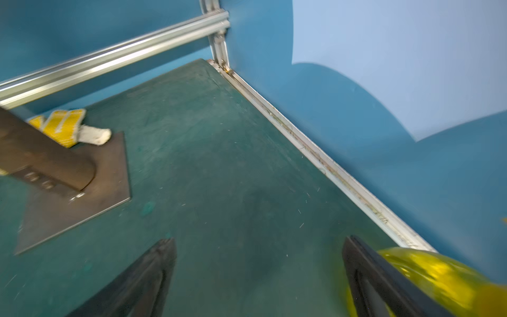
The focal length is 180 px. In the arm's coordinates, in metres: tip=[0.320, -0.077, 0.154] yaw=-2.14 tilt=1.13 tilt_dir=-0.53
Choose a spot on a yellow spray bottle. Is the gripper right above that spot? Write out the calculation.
Yellow spray bottle: at (439, 274)
Where the gripper would land: (261, 279)
Gap right in the image: about 0.128 m
Gap up in the image: about -0.004 m
Image right, in the arm's axes = (cos(yaw), sin(yaw)) = (cos(-2.14), sin(-2.14)) = (-0.539, -0.842)
Image up, in the arm's axes = (-sin(yaw), cos(yaw)) = (0.842, -0.539)
Move = gap right * image right + gap up * image up = 0.128 * (-0.539, -0.842) + (-0.004) * (0.842, -0.539) = (-0.072, -0.106) m
New position = tip + move = (0.320, -0.077) + (-0.072, -0.106) = (0.248, -0.183) m
Distance to move = sqrt((-0.072)^2 + (-0.106)^2) = 0.128 m
Lined up (within 0.02 m)? 0.128 >= 0.02, so no
